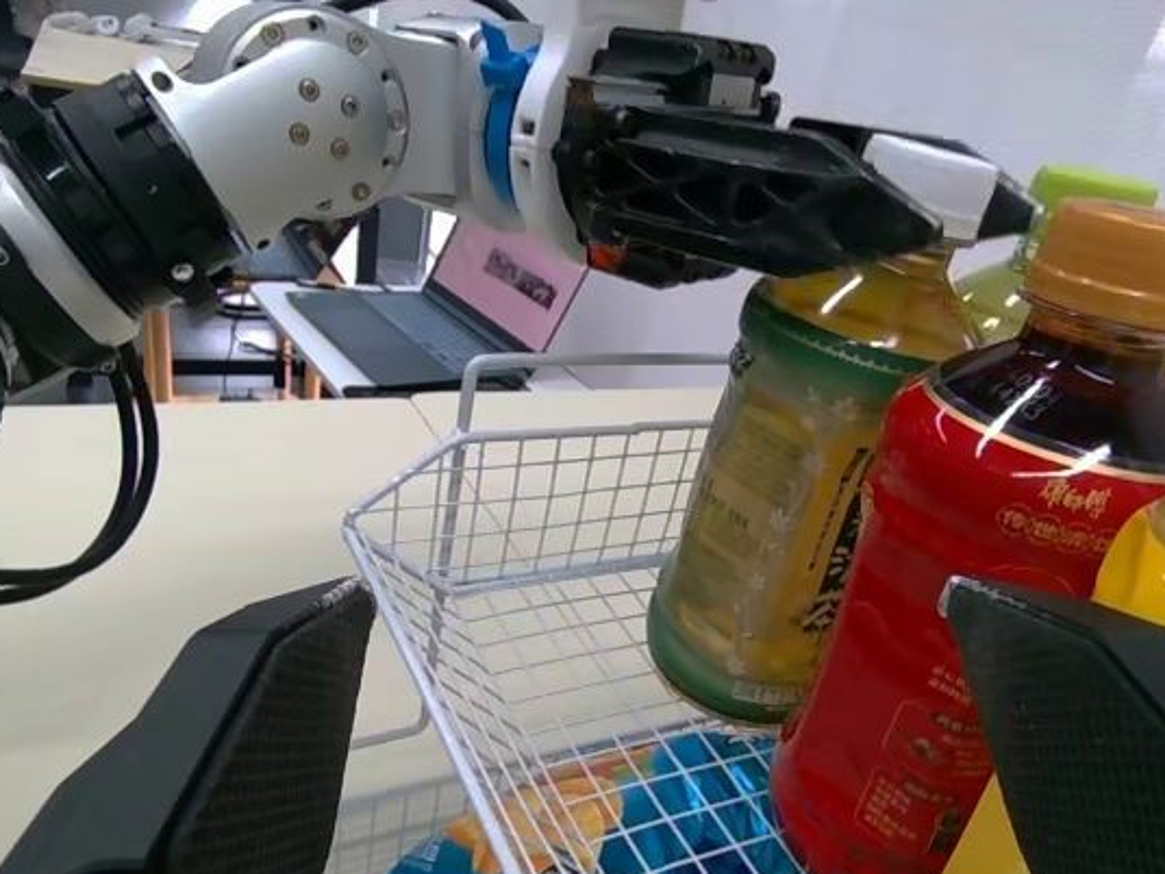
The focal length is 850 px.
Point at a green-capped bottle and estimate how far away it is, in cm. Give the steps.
Location: (748, 596)
Edge pixels: (680, 693), (946, 150)
Apparent span = √((946 − 680)² + (693 − 150)²) = 605 px
True span ≈ 15.8 cm
Depth = focal length × true span ÷ apparent span = 850 × 15.8 ÷ 605 = 22.2 cm
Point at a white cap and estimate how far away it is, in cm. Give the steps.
Location: (950, 183)
Edge pixels: (874, 169), (986, 206)
Apparent span = √((986 − 874)² + (206 − 169)²) = 118 px
True span ≈ 2.3 cm
Depth = focal length × true span ÷ apparent span = 850 × 2.3 ÷ 118 = 16.6 cm
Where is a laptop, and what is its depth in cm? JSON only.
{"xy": [496, 294], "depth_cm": 114.8}
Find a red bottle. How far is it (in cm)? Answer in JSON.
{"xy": [1018, 455], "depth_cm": 14.3}
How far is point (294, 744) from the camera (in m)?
0.076
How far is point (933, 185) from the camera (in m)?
0.169
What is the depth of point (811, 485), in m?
0.207
